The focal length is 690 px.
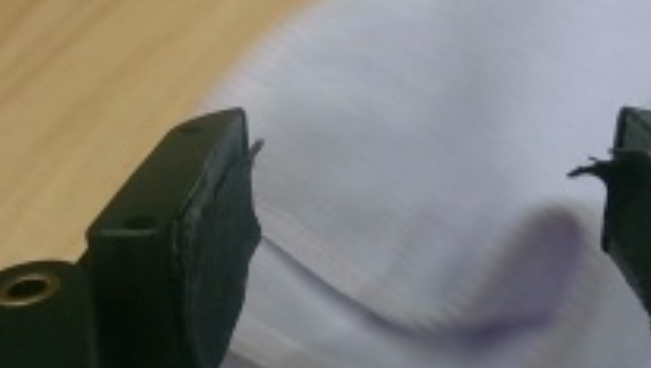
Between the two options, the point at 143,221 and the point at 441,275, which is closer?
the point at 143,221

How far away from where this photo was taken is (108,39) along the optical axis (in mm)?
197

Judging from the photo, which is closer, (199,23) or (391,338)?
(391,338)

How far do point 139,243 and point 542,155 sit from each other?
11.6cm

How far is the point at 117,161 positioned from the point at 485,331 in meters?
0.100

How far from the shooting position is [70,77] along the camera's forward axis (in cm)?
19.2

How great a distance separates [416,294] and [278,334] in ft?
0.103

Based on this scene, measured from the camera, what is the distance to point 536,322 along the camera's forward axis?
0.463 feet

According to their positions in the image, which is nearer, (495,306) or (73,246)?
(495,306)

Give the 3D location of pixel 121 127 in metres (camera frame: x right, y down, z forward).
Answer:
(-0.053, -0.015, 0.183)

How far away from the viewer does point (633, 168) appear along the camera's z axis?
3.88 inches

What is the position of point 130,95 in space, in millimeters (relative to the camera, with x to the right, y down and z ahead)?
(-52, -24, 187)

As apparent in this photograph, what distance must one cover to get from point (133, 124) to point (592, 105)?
11.9cm

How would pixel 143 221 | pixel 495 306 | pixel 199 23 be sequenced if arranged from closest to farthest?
pixel 143 221 < pixel 495 306 < pixel 199 23

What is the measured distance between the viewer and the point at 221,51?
0.628 feet

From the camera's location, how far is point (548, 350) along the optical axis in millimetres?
137

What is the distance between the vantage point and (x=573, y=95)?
0.564 ft

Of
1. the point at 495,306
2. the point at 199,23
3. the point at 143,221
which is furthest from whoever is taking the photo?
the point at 199,23

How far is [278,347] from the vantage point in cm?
14.9

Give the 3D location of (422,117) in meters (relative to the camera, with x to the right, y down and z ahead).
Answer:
(0.025, -0.017, 0.169)

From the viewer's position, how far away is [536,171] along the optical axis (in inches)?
6.38

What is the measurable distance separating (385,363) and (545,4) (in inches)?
4.27

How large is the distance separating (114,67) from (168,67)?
0.049 feet
